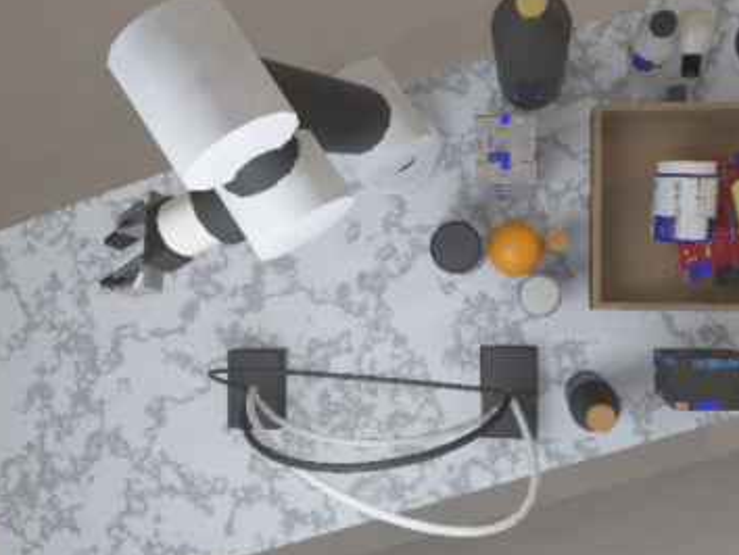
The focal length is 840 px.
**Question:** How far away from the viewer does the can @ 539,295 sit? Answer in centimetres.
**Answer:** around 100.3 centimeters

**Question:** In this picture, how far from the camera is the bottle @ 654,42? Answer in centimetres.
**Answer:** around 98.9 centimeters

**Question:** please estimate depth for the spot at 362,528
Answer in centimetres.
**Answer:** around 189.5 centimeters

